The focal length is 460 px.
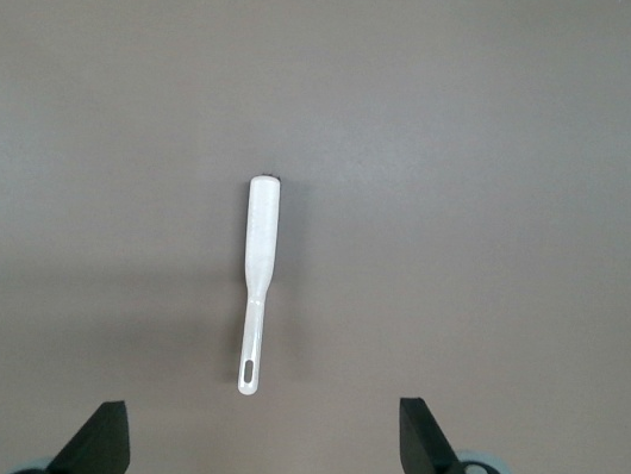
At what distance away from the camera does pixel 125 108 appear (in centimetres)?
61.5

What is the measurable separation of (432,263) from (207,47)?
0.43 metres

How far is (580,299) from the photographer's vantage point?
671mm

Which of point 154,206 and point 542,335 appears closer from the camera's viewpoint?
point 154,206

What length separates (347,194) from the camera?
0.64m

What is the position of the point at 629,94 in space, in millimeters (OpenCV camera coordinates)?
(433, -197, 652)

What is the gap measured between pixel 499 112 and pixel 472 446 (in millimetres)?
479

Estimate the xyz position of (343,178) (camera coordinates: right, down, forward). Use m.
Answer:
(0.038, -0.081, 0.639)

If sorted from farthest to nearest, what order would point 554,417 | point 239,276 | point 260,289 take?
point 554,417 > point 239,276 > point 260,289

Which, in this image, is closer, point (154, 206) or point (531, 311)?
point (154, 206)

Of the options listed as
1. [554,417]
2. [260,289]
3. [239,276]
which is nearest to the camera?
[260,289]

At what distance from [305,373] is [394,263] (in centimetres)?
20.1

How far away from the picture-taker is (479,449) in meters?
0.68

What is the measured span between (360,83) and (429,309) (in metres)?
0.33

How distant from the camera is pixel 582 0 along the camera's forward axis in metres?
0.64

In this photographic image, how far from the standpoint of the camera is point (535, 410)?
680 millimetres

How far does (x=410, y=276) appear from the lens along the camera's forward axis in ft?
2.15

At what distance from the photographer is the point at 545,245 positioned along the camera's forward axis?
0.66 meters

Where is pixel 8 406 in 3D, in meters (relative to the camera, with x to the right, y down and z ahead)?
(-0.440, 0.244, 0.635)

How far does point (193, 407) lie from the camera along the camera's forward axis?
651mm

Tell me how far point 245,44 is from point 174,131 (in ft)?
0.50

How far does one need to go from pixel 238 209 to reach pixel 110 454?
515 millimetres

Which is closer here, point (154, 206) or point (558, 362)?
point (154, 206)
